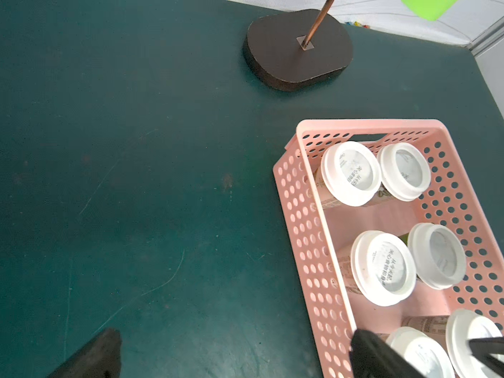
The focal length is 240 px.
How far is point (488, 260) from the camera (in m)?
0.306
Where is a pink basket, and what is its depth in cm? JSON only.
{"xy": [320, 231], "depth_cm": 24.5}
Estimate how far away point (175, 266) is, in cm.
26.0
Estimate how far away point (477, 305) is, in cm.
32.2
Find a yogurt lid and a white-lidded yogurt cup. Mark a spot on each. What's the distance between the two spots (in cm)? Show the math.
Yogurt lid: pixel (406, 175), depth ≈ 29.9 cm
White-lidded yogurt cup: pixel (349, 172), depth ≈ 27.6 cm
Difference in the image plane ≈ 8.2 cm
Depth difference = 29.9 − 27.6 = 2.3 cm
Distance = √(difference in the image plane² + depth difference²) = √(8.2² + 2.3²) = 8.5 cm
